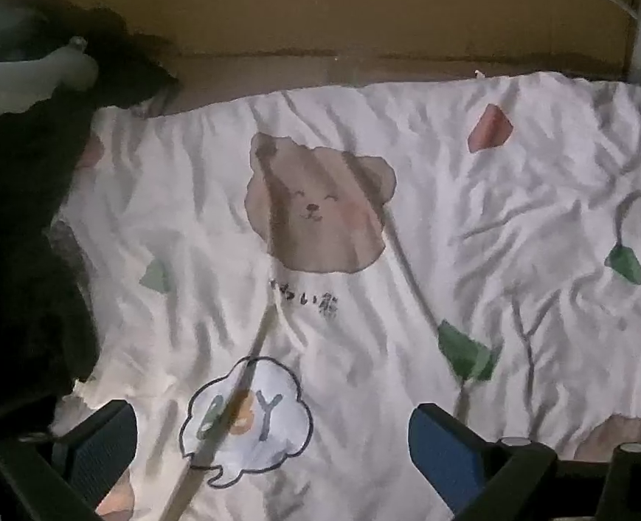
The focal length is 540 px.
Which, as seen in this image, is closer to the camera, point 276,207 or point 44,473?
point 44,473

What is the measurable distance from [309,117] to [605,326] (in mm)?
459

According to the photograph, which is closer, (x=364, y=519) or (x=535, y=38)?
(x=364, y=519)

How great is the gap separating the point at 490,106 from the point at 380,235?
9.31 inches

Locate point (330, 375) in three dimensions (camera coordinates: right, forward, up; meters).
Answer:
(0.010, 0.542, -0.114)

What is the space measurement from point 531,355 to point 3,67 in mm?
810

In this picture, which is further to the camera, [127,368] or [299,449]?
[127,368]

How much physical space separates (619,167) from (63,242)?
72.2 cm

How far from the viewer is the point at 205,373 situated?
57.0cm

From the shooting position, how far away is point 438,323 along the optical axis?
544 mm

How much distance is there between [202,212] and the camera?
681 millimetres

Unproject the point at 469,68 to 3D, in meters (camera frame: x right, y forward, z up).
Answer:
(0.218, 0.743, 0.277)

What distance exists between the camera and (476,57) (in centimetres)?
74.1

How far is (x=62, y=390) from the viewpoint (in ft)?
1.899

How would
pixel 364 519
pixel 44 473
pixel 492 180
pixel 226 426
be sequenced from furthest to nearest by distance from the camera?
pixel 492 180, pixel 226 426, pixel 364 519, pixel 44 473

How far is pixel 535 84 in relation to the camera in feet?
2.174

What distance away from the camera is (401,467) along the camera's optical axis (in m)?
0.478

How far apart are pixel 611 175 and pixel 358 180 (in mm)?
309

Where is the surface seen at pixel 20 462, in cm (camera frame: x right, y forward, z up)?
(-5.0, 7.8, -3.4)

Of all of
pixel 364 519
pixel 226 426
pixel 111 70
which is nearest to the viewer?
pixel 364 519

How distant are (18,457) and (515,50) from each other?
0.780 m

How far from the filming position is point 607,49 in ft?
2.109

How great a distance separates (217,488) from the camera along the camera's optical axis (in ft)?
1.641
